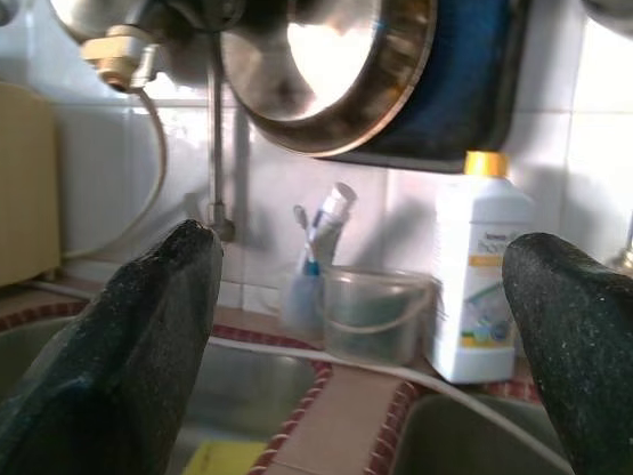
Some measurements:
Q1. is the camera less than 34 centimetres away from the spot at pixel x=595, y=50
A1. no

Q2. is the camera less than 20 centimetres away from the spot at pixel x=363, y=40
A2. no

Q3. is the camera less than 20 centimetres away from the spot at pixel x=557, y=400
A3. yes

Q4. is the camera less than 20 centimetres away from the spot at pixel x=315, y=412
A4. no

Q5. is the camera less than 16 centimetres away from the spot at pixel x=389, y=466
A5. no

